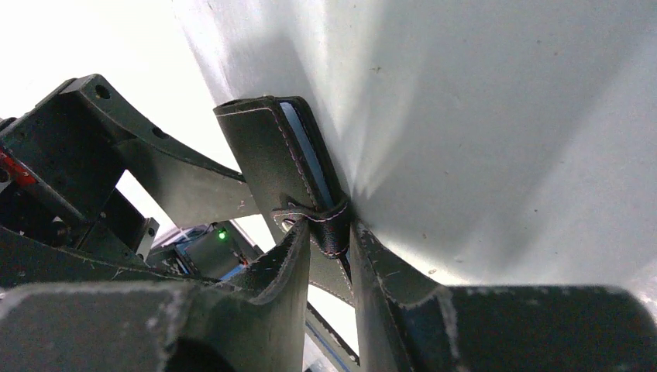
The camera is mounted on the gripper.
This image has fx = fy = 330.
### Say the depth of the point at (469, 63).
6.6 centimetres

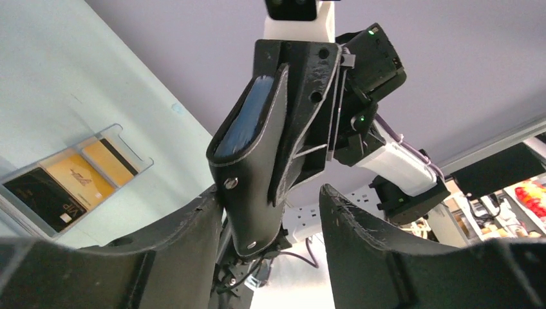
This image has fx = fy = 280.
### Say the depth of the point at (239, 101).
14.2 centimetres

